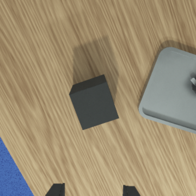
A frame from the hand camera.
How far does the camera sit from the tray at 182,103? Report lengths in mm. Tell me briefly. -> 434 millimeters, roughly.
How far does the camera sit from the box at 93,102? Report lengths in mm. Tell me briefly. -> 353 millimeters, roughly.
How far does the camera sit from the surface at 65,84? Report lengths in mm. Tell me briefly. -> 422 millimeters, roughly.
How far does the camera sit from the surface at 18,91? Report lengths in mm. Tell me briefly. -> 423 millimeters, roughly.
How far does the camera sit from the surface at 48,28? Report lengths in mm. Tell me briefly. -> 397 millimeters, roughly.
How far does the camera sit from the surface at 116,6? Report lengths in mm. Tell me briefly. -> 392 millimeters, roughly.
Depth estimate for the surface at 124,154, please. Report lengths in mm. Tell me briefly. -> About 461 millimeters from the camera.
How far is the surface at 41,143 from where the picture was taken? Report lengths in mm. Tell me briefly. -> Roughly 450 millimeters.
